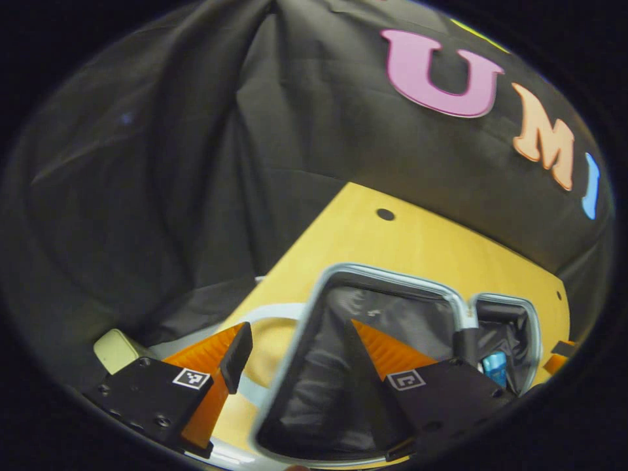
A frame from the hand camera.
* **the surface at (307, 118) vs the surface at (215, 276) farther:** The surface at (215, 276).
* **Distance (the surface at (393, 287), the surface at (410, 233)):** 0.263 m.
* **nearest to cam (the surface at (261, 237)|the surface at (447, 348)):** The surface at (447, 348).
* **farther object (the surface at (393, 287) | the surface at (429, 362)):** The surface at (393, 287).
* **the surface at (410, 233) depth:** 0.487 m.
